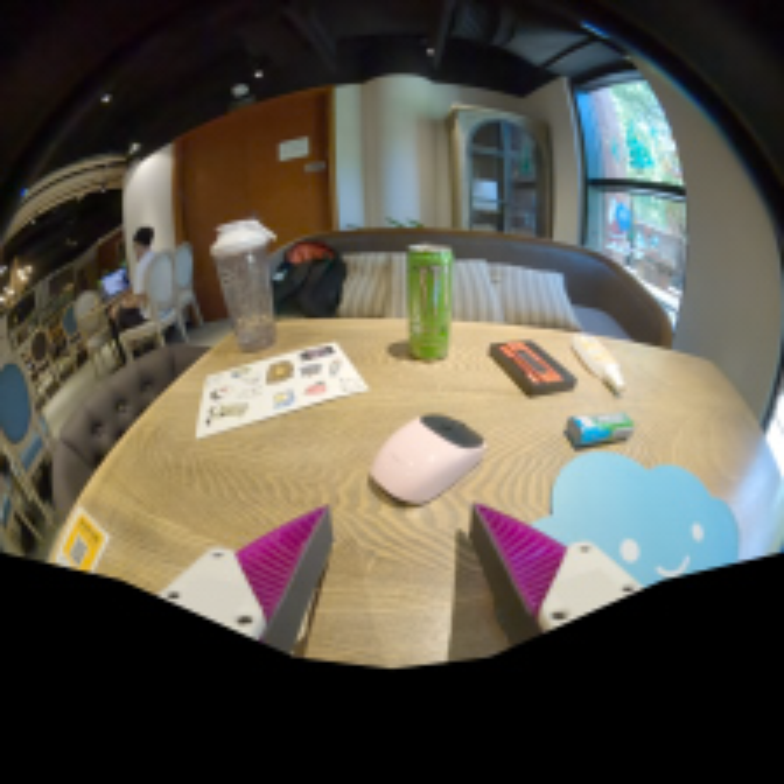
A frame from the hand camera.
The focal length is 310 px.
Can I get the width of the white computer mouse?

Roughly 6.2cm

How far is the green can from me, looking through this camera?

Roughly 36.6cm

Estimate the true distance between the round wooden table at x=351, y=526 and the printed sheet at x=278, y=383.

Roughly 23.8cm

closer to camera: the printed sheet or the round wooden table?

The round wooden table

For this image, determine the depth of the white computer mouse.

Roughly 22.9cm

